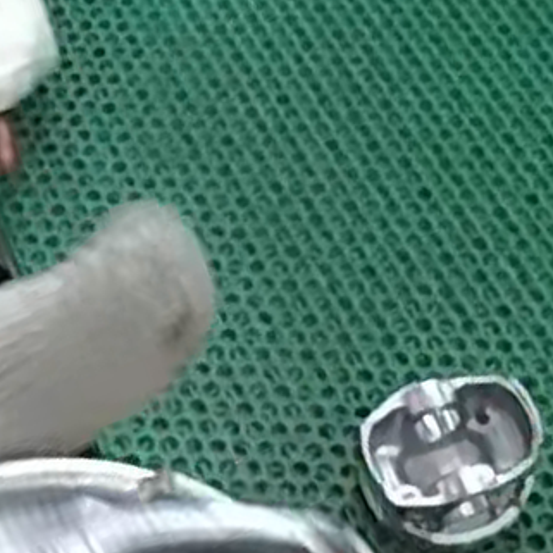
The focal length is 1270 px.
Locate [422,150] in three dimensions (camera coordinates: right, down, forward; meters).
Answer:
(0.084, -0.072, 0.719)

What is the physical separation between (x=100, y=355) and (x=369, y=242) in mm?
538

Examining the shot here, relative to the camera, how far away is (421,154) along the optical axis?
0.718 metres

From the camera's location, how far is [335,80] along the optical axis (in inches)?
29.26

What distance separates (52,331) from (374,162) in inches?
22.46

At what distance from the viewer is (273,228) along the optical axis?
0.697 metres

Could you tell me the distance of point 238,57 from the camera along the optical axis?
0.752m

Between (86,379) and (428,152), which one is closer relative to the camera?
(86,379)

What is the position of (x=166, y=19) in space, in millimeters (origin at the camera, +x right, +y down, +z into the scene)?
(-68, -157, 768)

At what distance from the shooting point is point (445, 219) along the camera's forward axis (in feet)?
2.279

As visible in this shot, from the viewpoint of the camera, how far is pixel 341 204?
2.306 feet

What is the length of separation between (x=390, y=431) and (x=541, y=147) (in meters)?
0.211

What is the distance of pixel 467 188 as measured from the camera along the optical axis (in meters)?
0.704

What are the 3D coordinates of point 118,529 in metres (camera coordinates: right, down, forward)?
(-0.016, 0.026, 0.134)

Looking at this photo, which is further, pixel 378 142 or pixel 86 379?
pixel 378 142

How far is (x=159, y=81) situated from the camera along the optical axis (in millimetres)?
748

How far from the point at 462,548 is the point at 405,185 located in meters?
0.207

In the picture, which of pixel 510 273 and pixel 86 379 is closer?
pixel 86 379

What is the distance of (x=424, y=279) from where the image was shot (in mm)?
677
